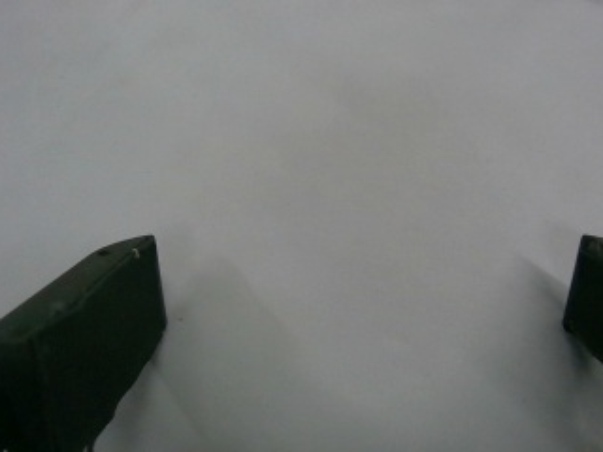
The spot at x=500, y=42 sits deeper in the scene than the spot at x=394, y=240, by 2.8cm.
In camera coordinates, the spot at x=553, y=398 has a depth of 8.5cm.
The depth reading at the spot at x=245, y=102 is 12.6cm.
